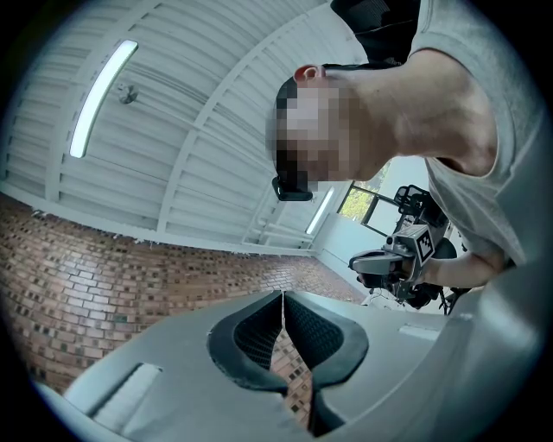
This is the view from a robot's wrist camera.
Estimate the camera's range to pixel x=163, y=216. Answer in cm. 138 cm
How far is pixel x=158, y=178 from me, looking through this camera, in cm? 130 cm
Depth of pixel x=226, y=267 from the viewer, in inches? 58 in
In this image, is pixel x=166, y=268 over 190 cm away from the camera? nope
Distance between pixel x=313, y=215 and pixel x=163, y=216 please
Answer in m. 3.18 m
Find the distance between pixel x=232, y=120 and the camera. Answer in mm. 1503 mm
